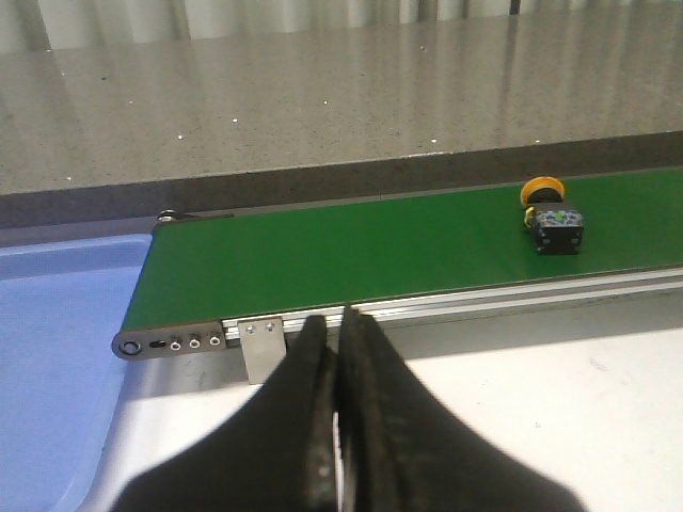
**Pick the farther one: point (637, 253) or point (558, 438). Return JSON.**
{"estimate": "point (637, 253)"}

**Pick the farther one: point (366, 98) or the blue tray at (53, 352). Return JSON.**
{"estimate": "point (366, 98)"}

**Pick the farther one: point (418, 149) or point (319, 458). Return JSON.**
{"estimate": "point (418, 149)"}

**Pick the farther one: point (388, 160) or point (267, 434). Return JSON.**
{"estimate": "point (388, 160)"}

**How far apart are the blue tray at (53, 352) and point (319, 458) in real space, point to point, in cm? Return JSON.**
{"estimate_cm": 47.6}

